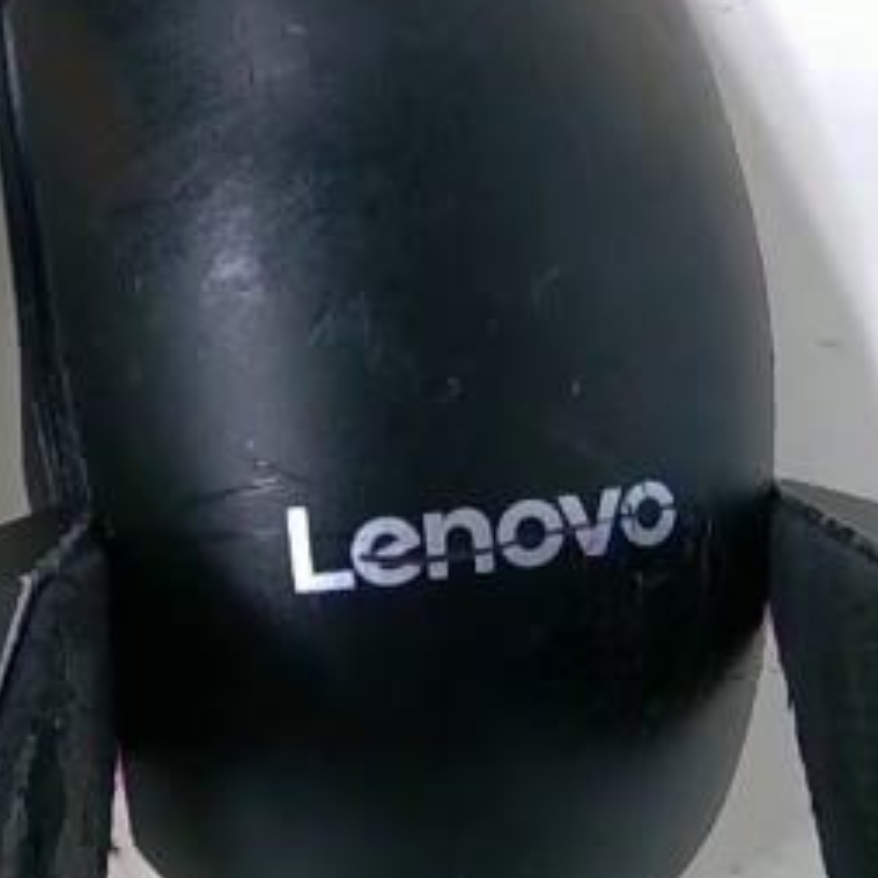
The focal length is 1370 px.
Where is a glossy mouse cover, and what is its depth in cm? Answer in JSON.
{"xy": [383, 234], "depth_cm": 8.9}
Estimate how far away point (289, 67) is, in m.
0.093
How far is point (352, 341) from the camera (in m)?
0.087
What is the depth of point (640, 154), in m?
0.097
